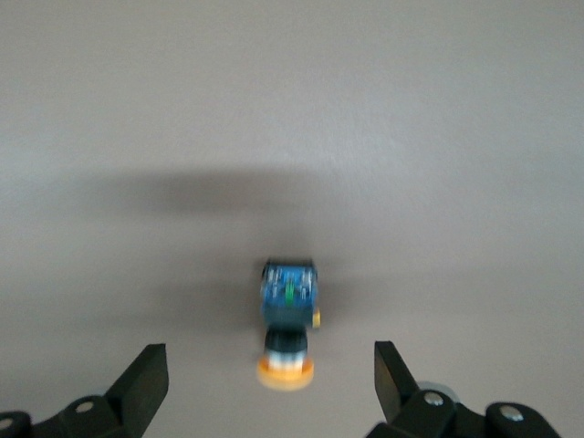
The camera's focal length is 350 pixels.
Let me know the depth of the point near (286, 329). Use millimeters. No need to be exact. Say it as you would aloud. Two hundred thirty-four millimetres
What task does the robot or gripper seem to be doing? Reaching to pick up a small object
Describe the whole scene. A small, slightly blurry object with a blue patterned part, a dark band and an orange end sits on a plain grey surface. Two black gripper fingers reach in from the bottom corners, one on each side. Soft shadows fall across the surface, and nothing else is on it.
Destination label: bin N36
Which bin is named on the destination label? Bin N36
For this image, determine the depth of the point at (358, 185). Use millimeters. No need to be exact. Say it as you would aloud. Two hundred forty-six millimetres
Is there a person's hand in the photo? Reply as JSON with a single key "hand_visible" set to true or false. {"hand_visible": false}
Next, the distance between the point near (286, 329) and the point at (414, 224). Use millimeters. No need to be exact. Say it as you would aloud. One hundred sixteen millimetres
